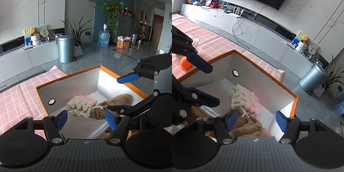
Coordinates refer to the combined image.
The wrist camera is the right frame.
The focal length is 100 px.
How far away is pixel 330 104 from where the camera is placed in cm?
152.8

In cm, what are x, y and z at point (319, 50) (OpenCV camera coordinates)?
(100.3, -58.5, 132.8)

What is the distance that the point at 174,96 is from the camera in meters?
0.07

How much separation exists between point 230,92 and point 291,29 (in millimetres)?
1502

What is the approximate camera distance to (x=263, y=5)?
3.977 ft

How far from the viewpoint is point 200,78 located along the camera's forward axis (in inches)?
7.47

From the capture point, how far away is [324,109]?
1.31 m

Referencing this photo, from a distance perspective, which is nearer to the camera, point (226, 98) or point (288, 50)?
point (226, 98)

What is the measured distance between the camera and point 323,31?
1112 mm

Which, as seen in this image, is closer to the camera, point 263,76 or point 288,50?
point 263,76

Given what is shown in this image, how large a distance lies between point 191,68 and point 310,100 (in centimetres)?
140.3

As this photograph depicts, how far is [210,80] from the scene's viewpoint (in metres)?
0.25

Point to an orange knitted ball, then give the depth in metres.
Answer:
[185,63], 0.251 metres

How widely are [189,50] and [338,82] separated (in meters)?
2.16

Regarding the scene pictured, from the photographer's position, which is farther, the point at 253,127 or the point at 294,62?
the point at 294,62

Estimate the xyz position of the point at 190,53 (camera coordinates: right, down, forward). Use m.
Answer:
(-0.105, -0.052, 0.122)

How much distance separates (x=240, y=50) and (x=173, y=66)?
1.062ft

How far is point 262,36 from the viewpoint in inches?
51.94
